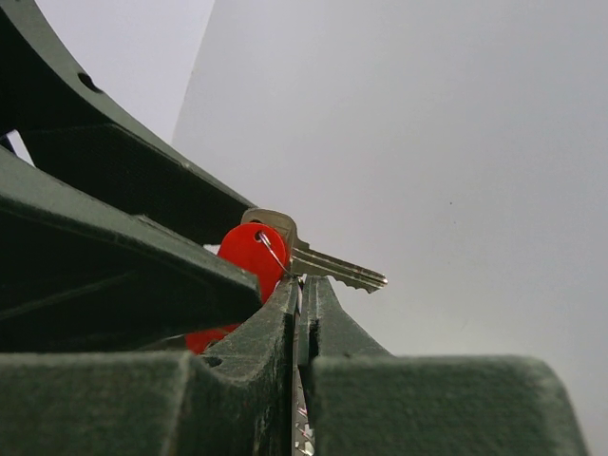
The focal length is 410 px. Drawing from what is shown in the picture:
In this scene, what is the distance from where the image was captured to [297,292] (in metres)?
0.128

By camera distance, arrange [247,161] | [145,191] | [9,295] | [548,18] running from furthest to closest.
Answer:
[247,161] > [548,18] > [145,191] > [9,295]

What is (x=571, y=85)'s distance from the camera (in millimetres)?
573

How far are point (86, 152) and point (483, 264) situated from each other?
0.610m

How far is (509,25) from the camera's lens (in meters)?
0.600

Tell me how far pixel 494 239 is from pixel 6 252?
63.7cm

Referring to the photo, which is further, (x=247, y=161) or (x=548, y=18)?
(x=247, y=161)

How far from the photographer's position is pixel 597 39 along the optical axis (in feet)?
1.829

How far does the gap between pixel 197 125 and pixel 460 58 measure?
1.631ft

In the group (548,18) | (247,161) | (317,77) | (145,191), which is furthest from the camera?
(247,161)

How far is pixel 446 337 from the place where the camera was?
658 mm

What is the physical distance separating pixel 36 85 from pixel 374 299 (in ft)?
2.061

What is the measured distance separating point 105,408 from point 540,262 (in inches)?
26.77

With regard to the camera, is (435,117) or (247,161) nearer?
(435,117)

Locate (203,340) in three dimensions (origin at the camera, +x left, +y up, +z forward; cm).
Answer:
(3.2, -3.6, 13.3)

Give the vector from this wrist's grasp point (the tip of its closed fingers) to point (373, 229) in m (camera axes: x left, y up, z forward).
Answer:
(-0.119, 0.017, 0.547)

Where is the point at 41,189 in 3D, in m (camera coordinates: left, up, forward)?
(0.062, 0.009, 0.100)

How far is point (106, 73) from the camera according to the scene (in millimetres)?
674

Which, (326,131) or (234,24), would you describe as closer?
(326,131)

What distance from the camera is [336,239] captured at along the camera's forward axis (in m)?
0.722

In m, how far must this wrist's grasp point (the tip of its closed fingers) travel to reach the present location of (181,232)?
0.051

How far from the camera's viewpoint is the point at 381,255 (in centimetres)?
69.3

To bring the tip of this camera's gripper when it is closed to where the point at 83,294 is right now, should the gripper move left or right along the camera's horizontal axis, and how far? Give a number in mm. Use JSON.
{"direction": "left", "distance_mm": 62}

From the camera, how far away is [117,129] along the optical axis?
0.457 feet

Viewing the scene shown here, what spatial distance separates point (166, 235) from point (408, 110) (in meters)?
0.618

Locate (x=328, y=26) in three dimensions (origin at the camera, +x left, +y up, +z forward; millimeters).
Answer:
(-43, 350, 711)

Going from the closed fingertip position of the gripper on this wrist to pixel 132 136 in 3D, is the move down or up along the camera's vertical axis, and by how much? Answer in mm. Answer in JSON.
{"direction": "up", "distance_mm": 50}
